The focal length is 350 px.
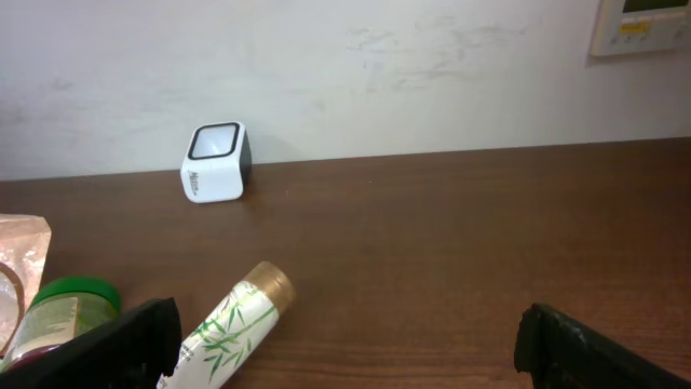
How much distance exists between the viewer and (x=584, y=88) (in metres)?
0.555

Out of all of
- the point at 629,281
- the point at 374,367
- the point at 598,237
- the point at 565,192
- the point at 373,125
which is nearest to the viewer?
the point at 374,367

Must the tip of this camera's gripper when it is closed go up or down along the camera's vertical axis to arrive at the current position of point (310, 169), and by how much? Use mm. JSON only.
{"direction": "up", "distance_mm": 77}

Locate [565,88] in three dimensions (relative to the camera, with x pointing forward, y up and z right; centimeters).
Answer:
(55.7, 16.9, 35.7)

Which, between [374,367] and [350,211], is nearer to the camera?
[374,367]

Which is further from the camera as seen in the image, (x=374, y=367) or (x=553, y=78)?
(x=553, y=78)

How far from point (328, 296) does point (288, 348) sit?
0.064 m

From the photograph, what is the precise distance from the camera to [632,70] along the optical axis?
0.540m

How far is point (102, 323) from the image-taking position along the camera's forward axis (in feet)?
0.915

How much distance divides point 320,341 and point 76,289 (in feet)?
0.685

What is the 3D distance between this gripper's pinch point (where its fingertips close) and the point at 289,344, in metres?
0.229

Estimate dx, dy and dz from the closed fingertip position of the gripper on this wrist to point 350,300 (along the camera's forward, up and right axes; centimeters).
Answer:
(24.1, -6.8, 0.8)

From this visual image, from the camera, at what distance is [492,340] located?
281mm

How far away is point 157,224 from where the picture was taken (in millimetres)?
501

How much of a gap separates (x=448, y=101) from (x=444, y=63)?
61mm

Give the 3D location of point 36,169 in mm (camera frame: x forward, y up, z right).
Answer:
(701, 49, -619)

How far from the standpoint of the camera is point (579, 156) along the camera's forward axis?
555 mm

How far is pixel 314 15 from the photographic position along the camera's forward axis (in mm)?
529

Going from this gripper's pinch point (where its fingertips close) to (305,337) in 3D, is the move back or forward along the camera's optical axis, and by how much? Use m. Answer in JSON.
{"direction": "forward", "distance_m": 0.208}

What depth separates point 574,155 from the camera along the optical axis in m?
0.556

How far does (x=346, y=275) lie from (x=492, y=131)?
39.2 cm

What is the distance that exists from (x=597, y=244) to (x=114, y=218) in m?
0.635

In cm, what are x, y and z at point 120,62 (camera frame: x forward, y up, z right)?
(58.4, 22.1, -37.4)

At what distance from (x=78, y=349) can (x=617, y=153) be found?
2.250ft

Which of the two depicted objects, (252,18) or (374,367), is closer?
(374,367)

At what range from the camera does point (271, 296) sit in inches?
11.61

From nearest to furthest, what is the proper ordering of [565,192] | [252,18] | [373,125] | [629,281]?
[629,281], [565,192], [252,18], [373,125]
